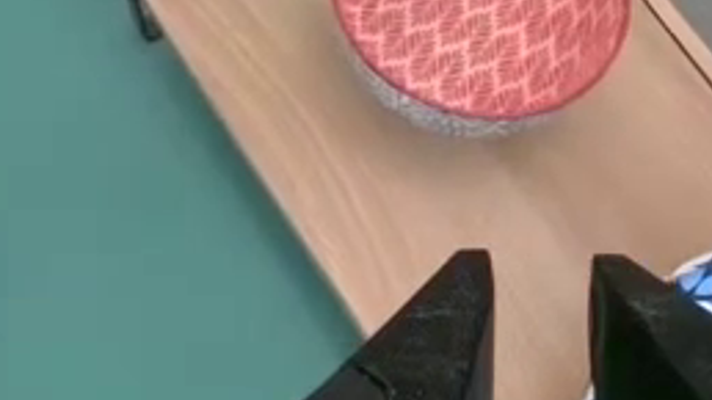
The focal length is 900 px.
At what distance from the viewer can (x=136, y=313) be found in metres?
0.38

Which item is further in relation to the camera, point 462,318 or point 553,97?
point 553,97

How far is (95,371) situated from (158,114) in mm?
112

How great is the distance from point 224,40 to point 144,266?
0.10 metres

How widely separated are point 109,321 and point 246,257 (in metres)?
0.06

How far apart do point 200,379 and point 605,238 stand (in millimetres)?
180

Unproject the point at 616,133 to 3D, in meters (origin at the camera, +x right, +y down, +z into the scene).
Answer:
(0.120, -0.030, 0.396)

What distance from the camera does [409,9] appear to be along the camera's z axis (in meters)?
0.36

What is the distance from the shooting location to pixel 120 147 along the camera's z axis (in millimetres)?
398

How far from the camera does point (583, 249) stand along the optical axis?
0.38 metres

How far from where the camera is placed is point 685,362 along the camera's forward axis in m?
0.07

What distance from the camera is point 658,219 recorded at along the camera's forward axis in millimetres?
387

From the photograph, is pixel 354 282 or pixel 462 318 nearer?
pixel 462 318

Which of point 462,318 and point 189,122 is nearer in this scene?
point 462,318

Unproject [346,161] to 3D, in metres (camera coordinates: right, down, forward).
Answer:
(-0.003, -0.017, 0.381)

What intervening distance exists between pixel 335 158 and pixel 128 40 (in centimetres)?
11.4

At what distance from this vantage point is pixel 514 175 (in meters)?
0.39

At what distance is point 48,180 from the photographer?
15.36 inches

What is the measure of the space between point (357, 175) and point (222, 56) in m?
0.08

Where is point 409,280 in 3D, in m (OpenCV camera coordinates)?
(0.023, 0.032, 0.370)

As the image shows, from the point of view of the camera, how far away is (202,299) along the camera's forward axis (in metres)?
0.39
